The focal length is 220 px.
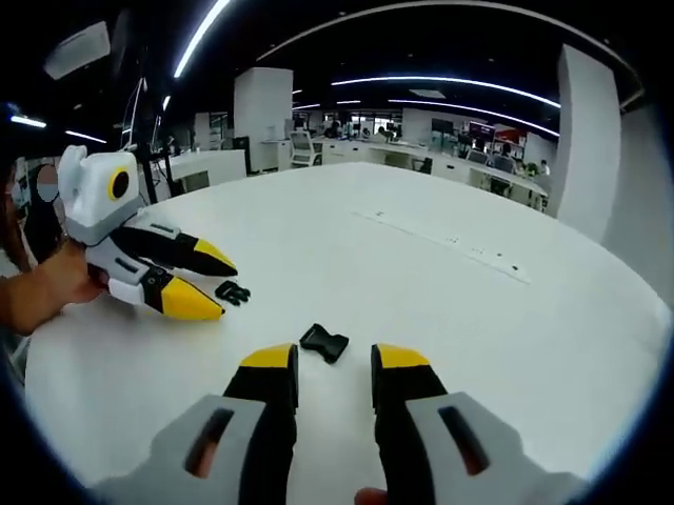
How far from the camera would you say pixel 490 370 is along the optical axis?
11.3 centimetres

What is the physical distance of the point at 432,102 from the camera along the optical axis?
168.16 inches

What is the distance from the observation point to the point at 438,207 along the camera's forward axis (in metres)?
0.41

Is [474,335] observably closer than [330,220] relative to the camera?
Yes

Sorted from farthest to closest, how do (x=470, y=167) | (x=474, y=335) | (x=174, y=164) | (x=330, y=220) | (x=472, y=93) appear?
(x=472, y=93) → (x=470, y=167) → (x=174, y=164) → (x=330, y=220) → (x=474, y=335)

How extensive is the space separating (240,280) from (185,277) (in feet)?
0.22

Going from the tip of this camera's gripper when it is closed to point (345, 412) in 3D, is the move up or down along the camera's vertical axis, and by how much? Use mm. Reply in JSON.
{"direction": "down", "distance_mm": 34}

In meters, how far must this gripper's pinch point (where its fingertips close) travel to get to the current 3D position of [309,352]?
0.03

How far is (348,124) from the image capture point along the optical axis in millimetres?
4429

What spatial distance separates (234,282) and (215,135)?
6.00 metres

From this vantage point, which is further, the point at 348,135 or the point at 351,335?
the point at 348,135

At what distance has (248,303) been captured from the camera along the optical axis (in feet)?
0.57

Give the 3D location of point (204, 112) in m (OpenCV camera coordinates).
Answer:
(-3.324, -3.532, 4.017)

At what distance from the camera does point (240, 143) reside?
13.512ft

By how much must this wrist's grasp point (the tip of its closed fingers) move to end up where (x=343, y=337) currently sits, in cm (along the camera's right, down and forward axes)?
(-0.7, 0.1, 1.4)

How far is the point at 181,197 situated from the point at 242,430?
2.004 feet

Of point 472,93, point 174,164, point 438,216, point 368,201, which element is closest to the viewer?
point 438,216

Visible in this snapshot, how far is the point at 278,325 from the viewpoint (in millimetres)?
156

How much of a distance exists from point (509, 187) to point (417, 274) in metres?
4.36

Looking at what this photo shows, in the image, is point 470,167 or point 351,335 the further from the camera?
point 470,167

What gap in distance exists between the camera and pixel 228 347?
0.13 metres

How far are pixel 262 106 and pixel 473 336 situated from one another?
5.14m

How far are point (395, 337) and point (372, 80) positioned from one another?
5.68 m

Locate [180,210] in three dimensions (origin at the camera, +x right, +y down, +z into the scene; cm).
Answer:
(-33.2, -8.8, 38.2)

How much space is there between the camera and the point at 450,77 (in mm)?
2945

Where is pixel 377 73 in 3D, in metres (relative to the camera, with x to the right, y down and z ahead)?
(0.907, -4.050, 3.748)

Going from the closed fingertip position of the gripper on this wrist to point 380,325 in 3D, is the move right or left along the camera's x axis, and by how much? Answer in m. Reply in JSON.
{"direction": "right", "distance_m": 0.021}
